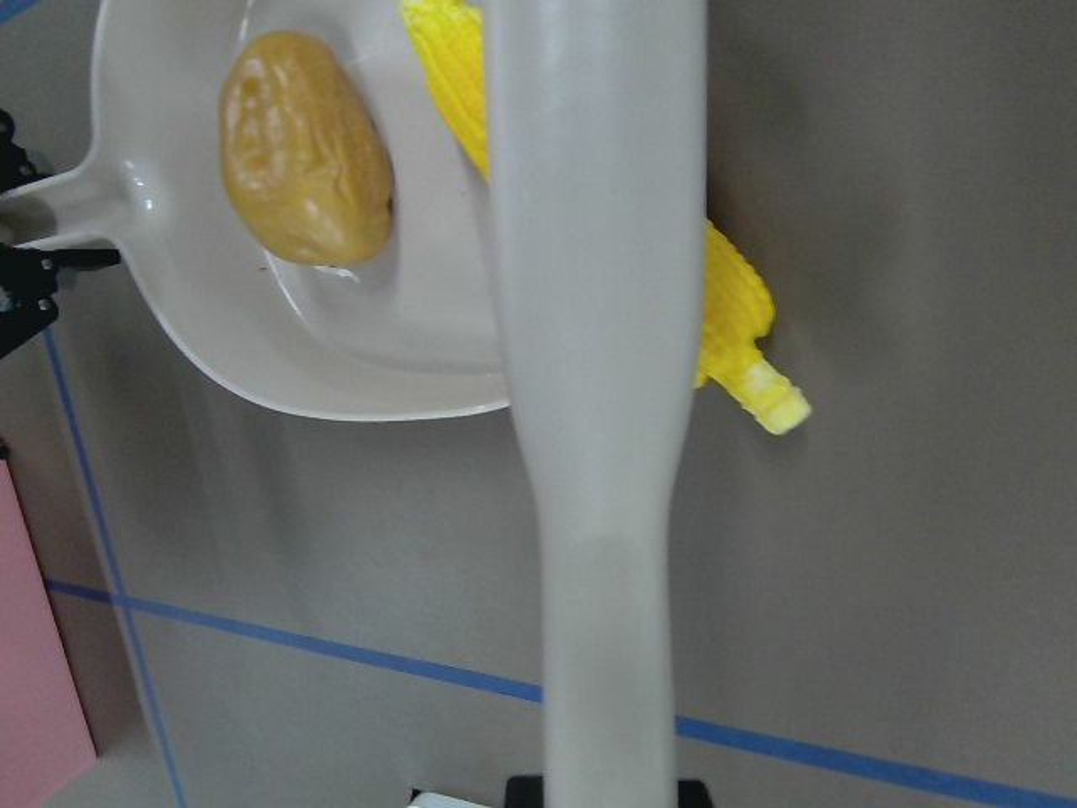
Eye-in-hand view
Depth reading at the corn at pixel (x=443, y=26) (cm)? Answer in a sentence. In camera coordinates, the corn at pixel (x=443, y=26) has a depth of 25.6 centimeters.
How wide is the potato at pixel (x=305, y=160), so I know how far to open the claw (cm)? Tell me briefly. The potato at pixel (x=305, y=160) is roughly 6.6 centimeters across.
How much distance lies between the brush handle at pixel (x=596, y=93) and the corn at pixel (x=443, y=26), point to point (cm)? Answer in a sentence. The 3D distance between the brush handle at pixel (x=596, y=93) and the corn at pixel (x=443, y=26) comes to 17.8 centimeters.
